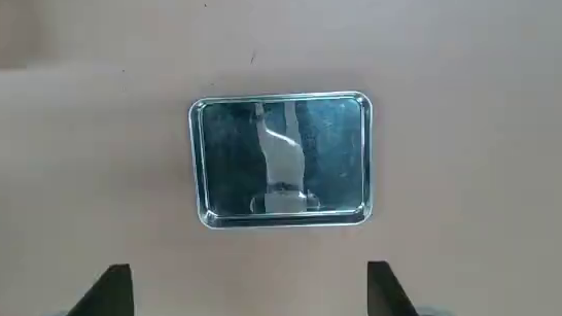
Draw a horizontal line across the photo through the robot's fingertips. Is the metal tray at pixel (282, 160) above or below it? The metal tray at pixel (282, 160) appears above the robot's fingertips in the photo.
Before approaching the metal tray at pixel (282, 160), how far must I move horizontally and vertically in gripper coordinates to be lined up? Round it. To line the gripper up with the metal tray at pixel (282, 160) in its own frame, it should move 2 cm to the right and 5 cm down.
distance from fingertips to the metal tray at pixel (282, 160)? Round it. The fingertips are 45 cm from the metal tray at pixel (282, 160).
